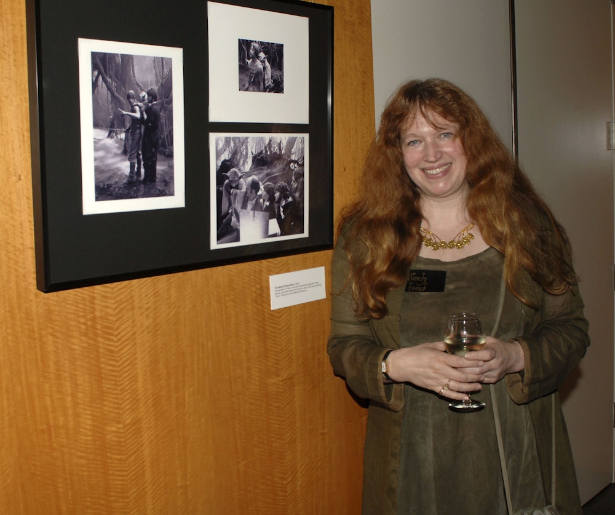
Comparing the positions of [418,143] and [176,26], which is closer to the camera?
[176,26]

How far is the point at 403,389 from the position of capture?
202 centimetres

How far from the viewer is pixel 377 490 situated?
212 centimetres

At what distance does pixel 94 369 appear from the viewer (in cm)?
160

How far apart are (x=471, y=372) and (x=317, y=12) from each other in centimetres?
115

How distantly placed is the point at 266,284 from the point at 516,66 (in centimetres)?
173

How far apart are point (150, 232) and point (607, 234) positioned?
2968 millimetres

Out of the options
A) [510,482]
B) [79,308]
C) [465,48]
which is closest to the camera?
[79,308]

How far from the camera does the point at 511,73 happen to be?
9.70 ft

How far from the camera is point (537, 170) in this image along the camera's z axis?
10.3ft

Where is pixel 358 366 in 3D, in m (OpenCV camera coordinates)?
(0.15, 0.33, 2.00)

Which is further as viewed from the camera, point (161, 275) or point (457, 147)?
point (457, 147)

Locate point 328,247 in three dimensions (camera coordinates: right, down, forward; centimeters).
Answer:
(7, -3, 214)

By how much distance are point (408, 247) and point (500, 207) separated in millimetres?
316

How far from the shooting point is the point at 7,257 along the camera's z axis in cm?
143

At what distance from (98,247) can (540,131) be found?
92.6 inches

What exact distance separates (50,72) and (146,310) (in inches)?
24.3

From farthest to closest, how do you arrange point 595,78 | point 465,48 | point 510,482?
1. point 595,78
2. point 465,48
3. point 510,482

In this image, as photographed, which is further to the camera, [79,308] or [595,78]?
[595,78]

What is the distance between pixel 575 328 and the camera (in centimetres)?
209

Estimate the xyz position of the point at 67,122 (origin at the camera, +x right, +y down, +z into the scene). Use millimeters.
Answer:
(-524, -295, 1438)

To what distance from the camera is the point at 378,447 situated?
2113 millimetres

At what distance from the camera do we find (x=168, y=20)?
62.9 inches
